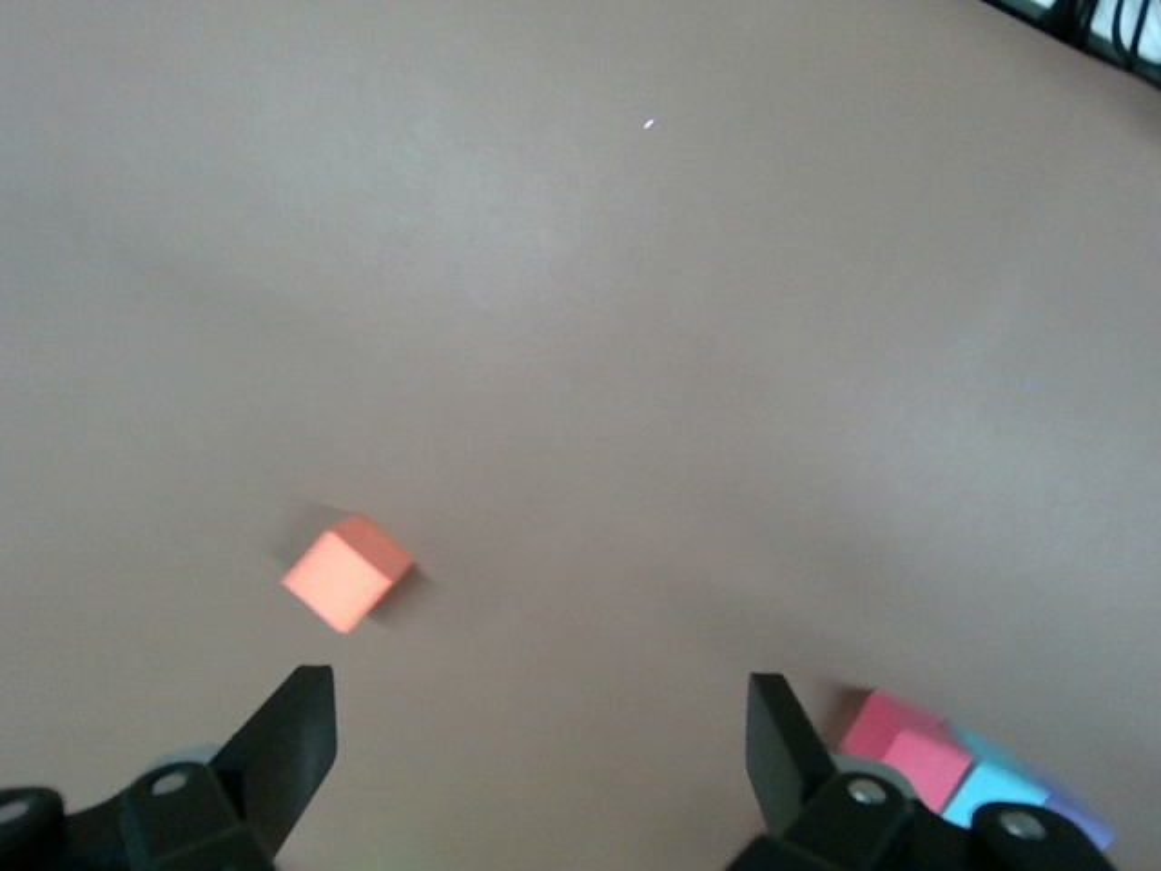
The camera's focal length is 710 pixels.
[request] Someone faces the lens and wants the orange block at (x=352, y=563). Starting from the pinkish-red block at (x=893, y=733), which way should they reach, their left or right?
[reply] Right
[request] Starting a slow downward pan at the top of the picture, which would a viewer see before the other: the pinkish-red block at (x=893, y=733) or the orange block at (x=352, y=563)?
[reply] The orange block
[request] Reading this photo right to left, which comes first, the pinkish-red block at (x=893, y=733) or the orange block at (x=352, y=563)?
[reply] The pinkish-red block
